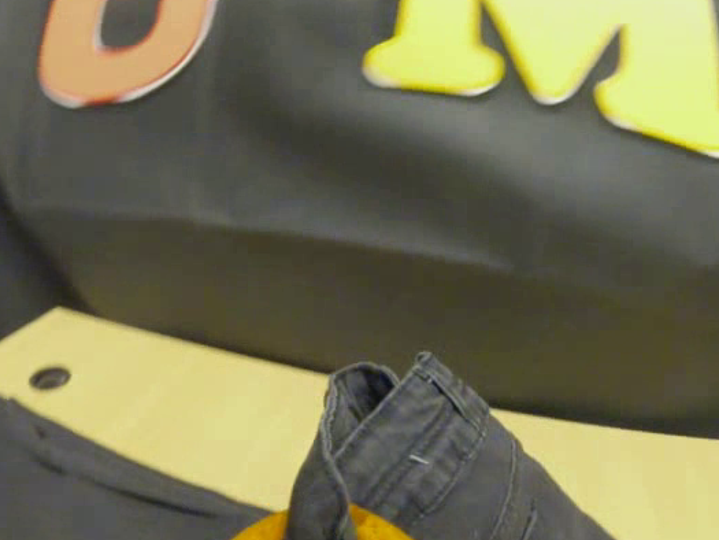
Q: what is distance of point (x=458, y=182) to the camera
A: Maybe 0.413 m.
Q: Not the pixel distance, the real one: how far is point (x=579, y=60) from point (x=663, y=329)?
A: Looks like 0.327 m.
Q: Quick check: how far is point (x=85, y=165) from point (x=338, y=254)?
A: ~0.381 m
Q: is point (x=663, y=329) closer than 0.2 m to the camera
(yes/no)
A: No.
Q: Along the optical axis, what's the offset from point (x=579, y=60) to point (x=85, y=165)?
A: Around 0.156 m deeper.
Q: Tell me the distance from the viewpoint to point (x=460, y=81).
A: Close to 0.385 m.
